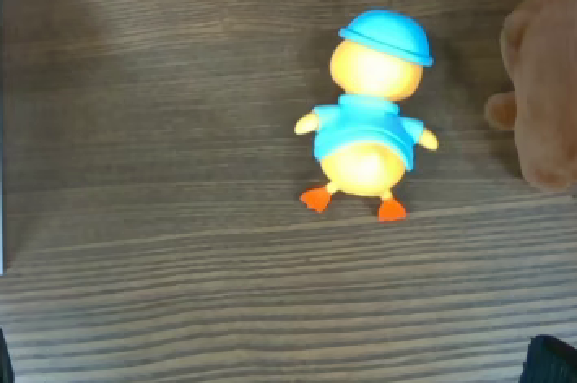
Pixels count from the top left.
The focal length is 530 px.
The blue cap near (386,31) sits 28.0cm from the camera.
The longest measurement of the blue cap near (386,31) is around 4.2cm.
